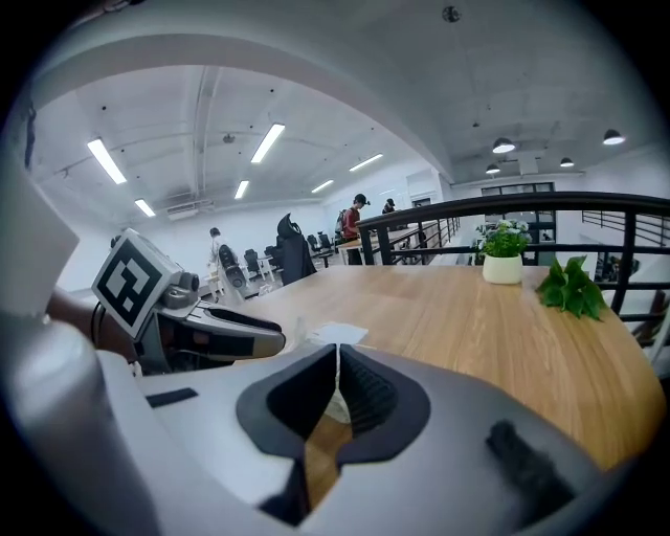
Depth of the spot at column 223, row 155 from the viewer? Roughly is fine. 298 cm
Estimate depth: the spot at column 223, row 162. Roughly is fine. 324 cm
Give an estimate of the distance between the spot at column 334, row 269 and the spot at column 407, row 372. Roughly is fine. 91 cm
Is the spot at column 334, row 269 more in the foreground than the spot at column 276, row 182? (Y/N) Y
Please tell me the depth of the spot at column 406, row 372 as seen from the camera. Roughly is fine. 6 cm
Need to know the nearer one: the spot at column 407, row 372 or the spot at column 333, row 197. the spot at column 407, row 372
